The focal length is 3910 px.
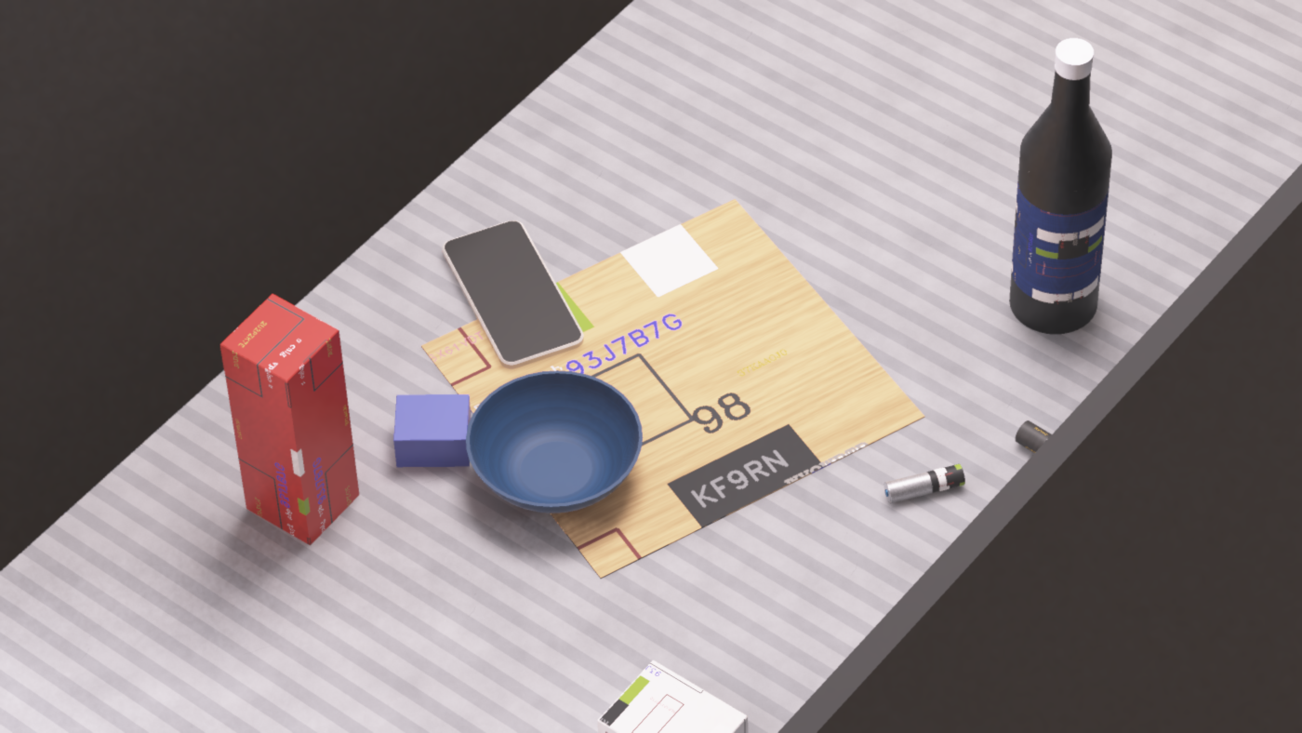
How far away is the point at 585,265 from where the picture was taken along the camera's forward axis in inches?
133.98

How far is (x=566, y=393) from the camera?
3269 mm

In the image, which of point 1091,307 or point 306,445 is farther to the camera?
point 1091,307

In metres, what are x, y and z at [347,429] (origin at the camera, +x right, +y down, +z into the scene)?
(-0.246, 0.051, 3.169)

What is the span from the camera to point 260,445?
3.14 meters

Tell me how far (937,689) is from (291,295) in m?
1.31

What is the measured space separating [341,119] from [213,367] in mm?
269

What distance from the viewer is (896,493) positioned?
321.1 centimetres

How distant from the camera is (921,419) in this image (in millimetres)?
3281

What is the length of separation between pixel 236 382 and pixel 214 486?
0.18 meters

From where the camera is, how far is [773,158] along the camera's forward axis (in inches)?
137.09

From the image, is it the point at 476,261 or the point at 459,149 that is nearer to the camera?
the point at 476,261

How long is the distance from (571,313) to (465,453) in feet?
0.60

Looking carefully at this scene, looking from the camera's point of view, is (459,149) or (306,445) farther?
(459,149)

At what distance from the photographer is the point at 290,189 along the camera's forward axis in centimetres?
372.2

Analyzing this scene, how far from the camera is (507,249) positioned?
340.3 cm

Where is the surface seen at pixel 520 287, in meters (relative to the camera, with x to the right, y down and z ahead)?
(-0.113, -0.068, 3.374)
